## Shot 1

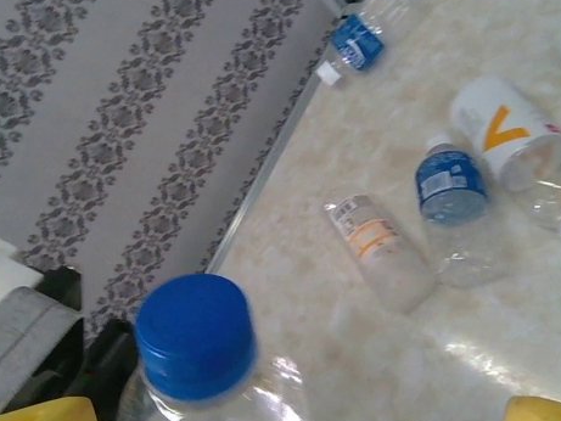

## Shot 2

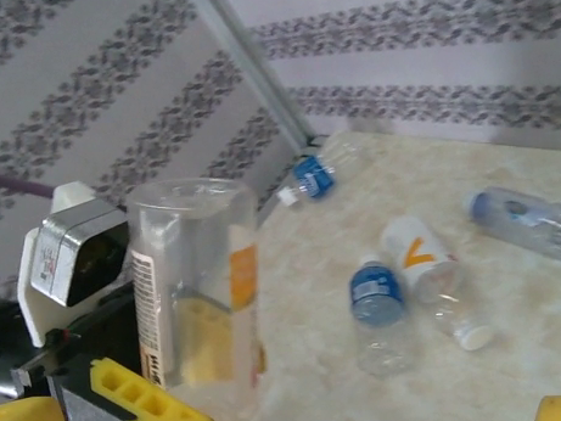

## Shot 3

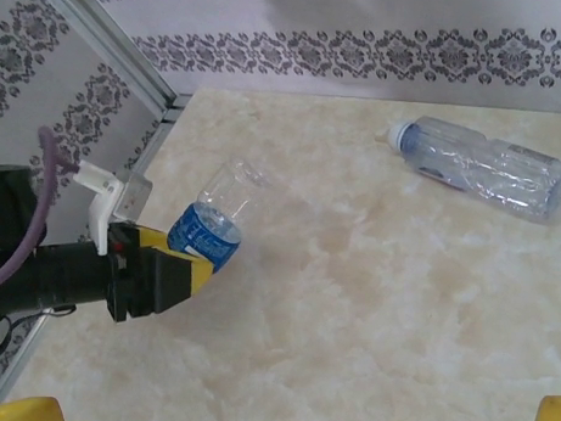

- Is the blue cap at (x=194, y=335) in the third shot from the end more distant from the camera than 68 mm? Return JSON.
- {"result": true}
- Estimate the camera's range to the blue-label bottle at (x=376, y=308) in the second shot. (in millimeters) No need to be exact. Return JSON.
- {"result_mm": 567}
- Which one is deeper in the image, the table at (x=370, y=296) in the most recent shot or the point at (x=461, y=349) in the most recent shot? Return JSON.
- {"result": "table at (x=370, y=296) in the most recent shot"}
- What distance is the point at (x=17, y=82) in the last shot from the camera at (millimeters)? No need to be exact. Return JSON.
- {"result_mm": 671}
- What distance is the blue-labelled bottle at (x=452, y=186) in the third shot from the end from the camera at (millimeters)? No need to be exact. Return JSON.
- {"result_mm": 434}
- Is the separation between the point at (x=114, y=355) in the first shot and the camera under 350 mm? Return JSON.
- {"result": true}
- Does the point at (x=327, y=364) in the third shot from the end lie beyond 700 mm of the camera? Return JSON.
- {"result": false}
